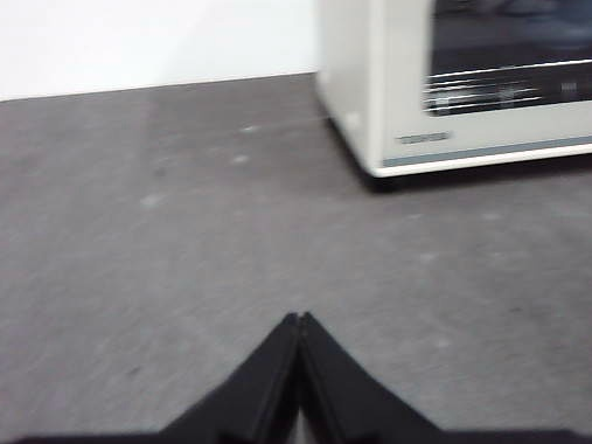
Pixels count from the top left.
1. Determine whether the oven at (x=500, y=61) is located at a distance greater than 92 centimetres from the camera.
nope
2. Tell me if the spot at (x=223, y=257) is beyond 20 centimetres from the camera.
yep
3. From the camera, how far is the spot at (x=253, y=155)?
51.3 centimetres
